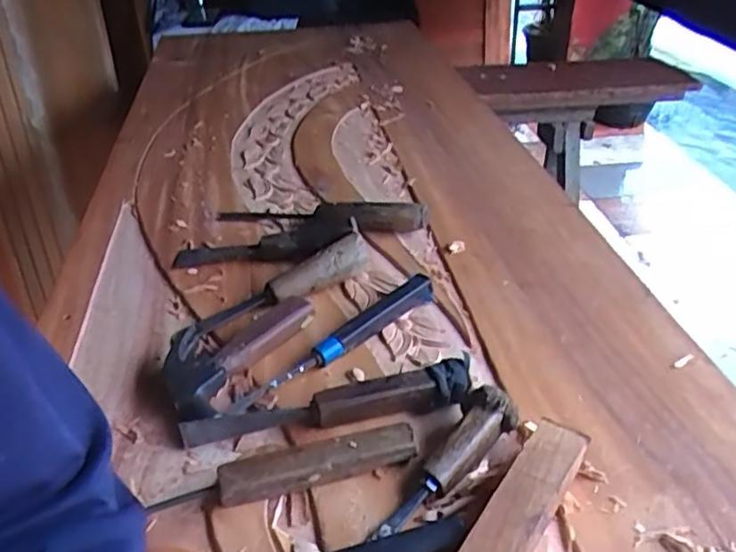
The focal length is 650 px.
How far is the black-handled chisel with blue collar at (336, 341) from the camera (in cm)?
57.0
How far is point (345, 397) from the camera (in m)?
0.48
